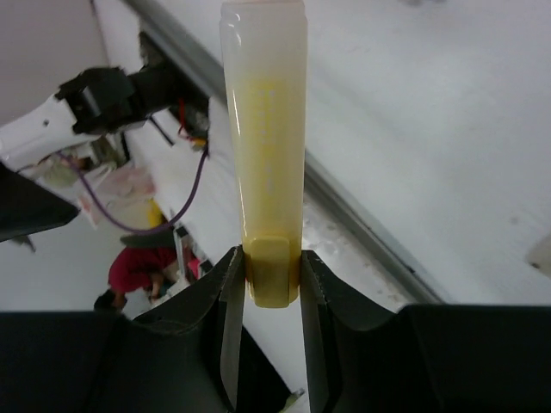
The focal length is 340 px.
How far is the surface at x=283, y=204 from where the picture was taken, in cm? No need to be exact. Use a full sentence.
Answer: The surface at x=283, y=204 lies at roughly 11 centimeters from the camera.
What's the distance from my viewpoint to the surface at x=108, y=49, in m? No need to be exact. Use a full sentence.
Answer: The depth of the surface at x=108, y=49 is 0.72 meters.
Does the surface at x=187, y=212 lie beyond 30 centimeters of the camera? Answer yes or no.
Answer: yes
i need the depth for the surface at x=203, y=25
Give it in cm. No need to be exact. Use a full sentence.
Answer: Seen from the camera, the surface at x=203, y=25 lies at a depth of 39 centimeters.
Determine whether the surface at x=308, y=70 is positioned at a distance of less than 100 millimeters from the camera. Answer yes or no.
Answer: no
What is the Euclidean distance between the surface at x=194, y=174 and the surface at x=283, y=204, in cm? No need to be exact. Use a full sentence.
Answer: The segment joining the surface at x=194, y=174 and the surface at x=283, y=204 has a length of 55 centimeters.
